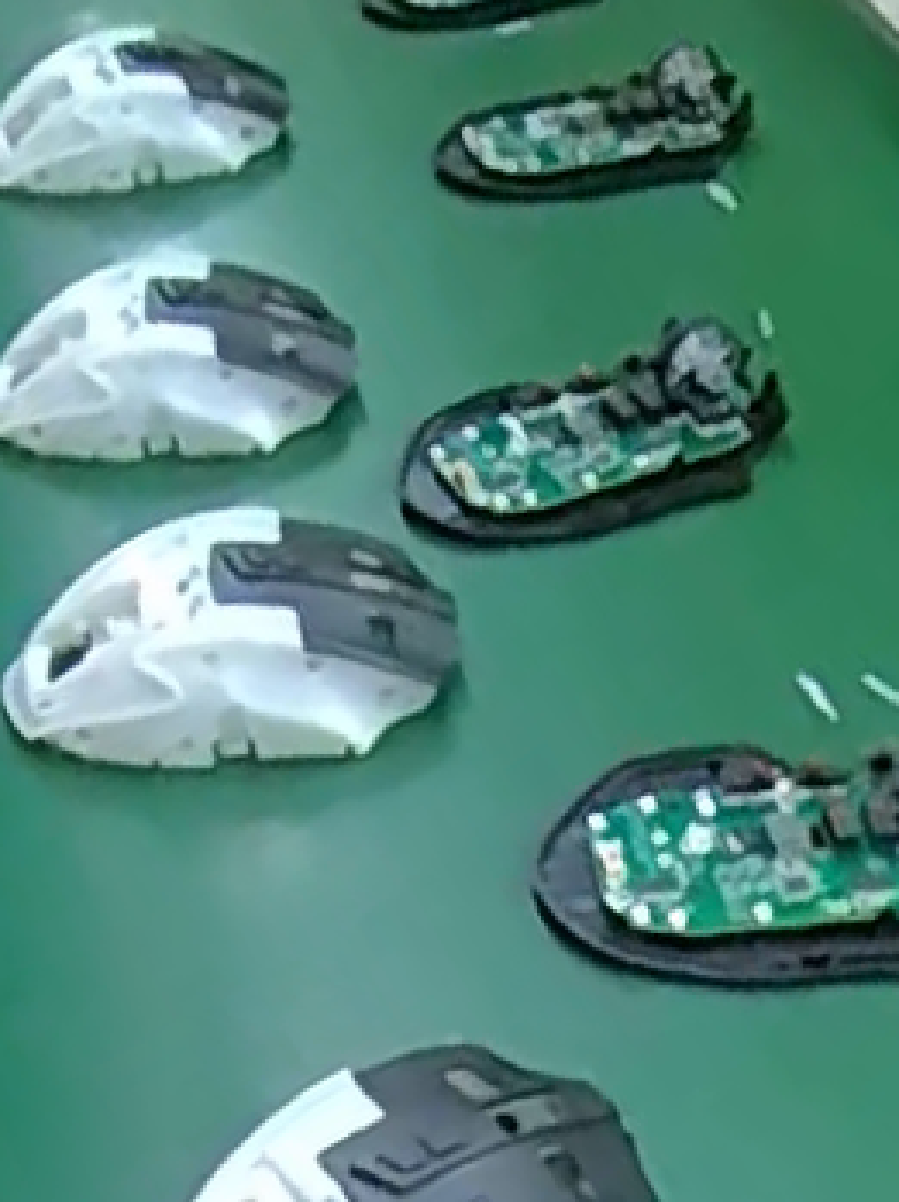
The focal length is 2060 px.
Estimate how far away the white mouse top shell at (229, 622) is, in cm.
54.3
